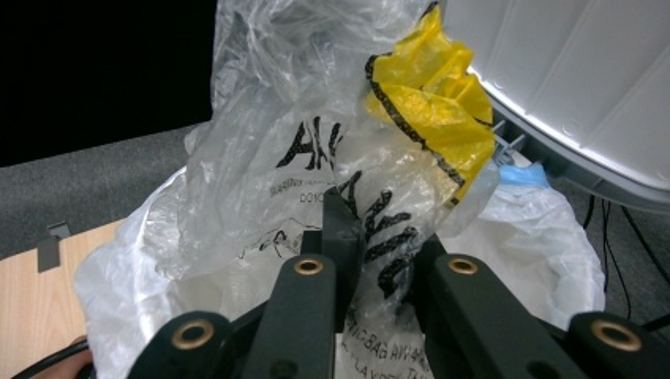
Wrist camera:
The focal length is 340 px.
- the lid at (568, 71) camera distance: 161 mm
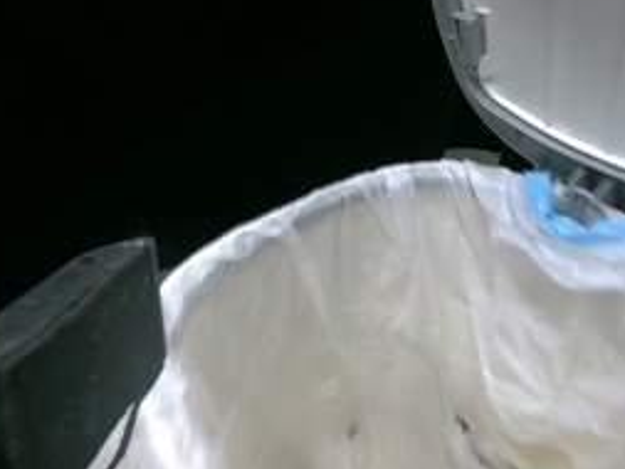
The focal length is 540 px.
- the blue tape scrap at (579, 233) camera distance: 231 mm
